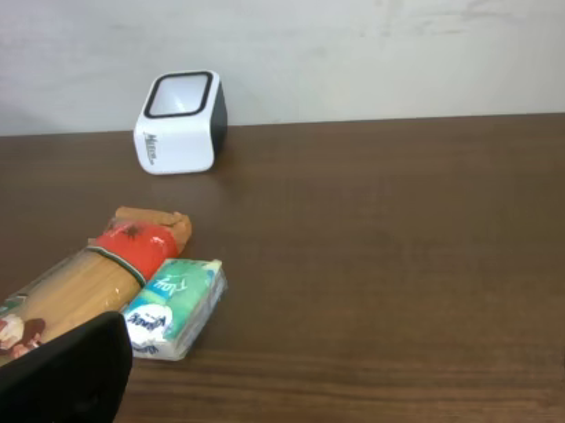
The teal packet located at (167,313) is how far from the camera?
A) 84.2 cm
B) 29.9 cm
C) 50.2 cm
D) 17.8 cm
B) 29.9 cm
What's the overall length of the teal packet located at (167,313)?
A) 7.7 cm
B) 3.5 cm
A) 7.7 cm
